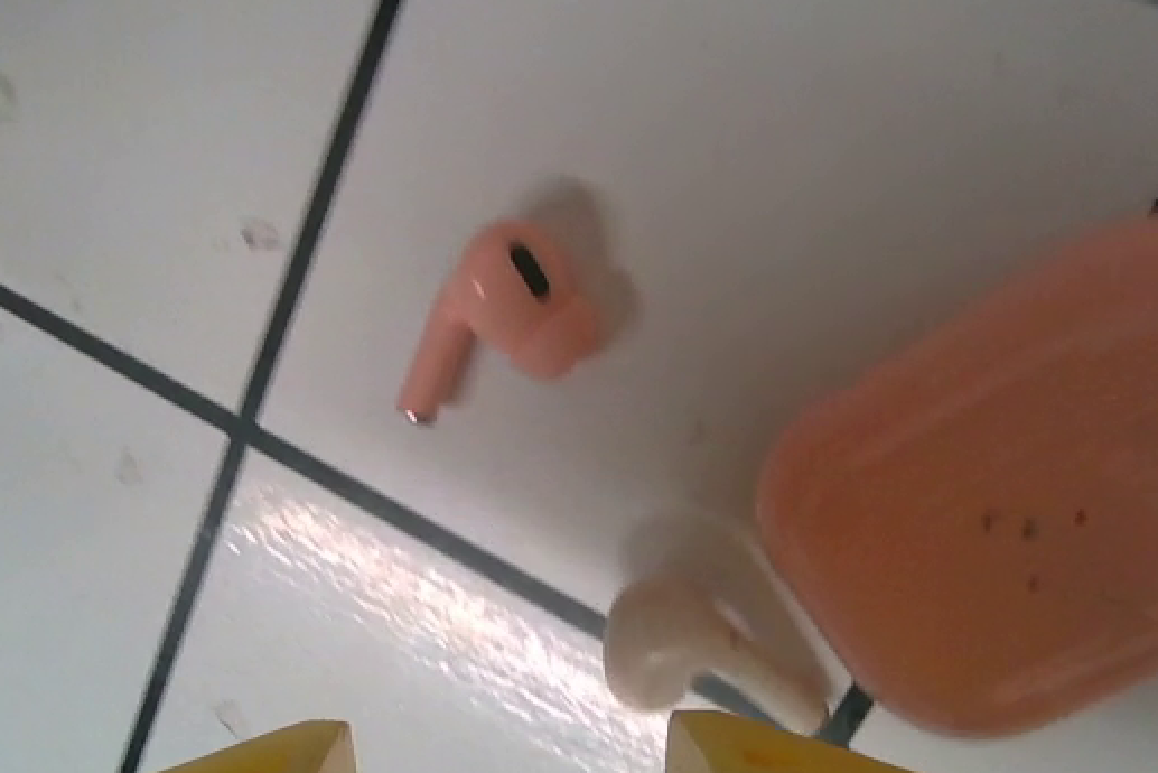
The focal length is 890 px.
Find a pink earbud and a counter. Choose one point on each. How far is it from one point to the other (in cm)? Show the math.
Pink earbud: at (523, 303), depth ≈ 11.2 cm
Counter: at (39, 334), depth ≈ 15.3 cm
Offset in the image plane ≈ 8.2 cm
Depth offset = 15.3 - 11.2 = 4.1 cm
Distance = √(offset in the image plane² + depth offset²) = √(8.2² + 4.1²) = 9.2 cm
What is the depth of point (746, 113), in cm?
11.1
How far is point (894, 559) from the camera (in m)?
0.099
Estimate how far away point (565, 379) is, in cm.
12.4
